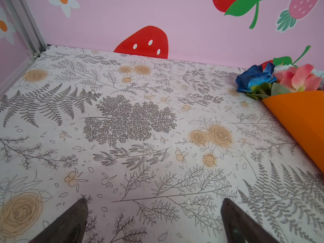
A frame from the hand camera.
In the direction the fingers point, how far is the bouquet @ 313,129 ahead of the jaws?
12.5 centimetres

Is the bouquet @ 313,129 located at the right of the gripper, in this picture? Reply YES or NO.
YES

